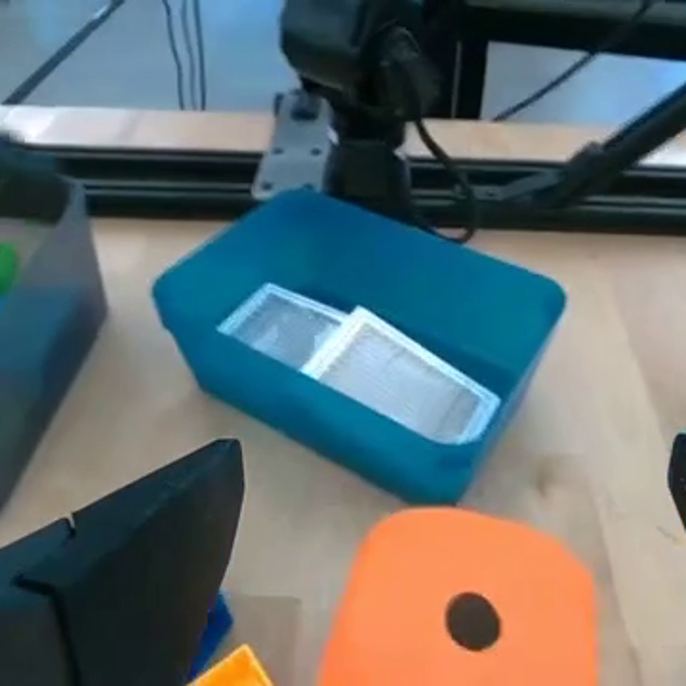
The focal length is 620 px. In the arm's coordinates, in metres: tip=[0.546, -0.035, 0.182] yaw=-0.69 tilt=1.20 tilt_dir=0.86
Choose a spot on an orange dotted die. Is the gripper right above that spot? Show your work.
Orange dotted die: pixel (462, 601)
Going straight down, the gripper lands at: (419, 675)
Offset right in the picture: about 0.013 m
Offset up in the picture: about 0.021 m
Picture right, in the arm's axes = (cos(yaw), sin(yaw)) = (cos(-0.69), sin(-0.69)) = (0.771, -0.637)
Picture up, in the arm's axes = (-sin(yaw), cos(yaw)) = (0.637, 0.771)
Move = offset right * picture right + offset up * picture up = 0.013 * (0.771, -0.637) + 0.021 * (0.637, 0.771) = (0.023, 0.008) m
Goal = tip + move = (0.546, -0.035) + (0.023, 0.008) = (0.569, -0.027) m
Length of the move = sqrt(0.023^2 + 0.008^2) = 0.024 m
Lined up (within 0.02 m)? 0.024 >= 0.02, so no
